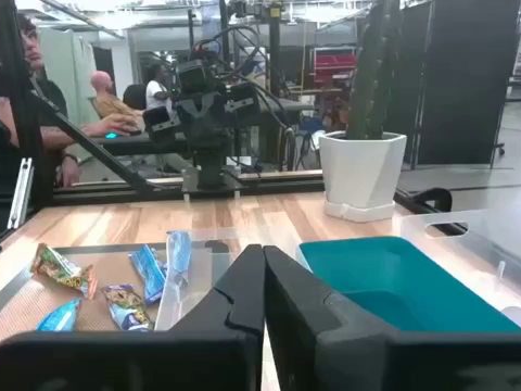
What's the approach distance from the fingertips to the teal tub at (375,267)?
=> About 256 mm, forward only.
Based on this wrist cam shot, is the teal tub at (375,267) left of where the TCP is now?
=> Nope.
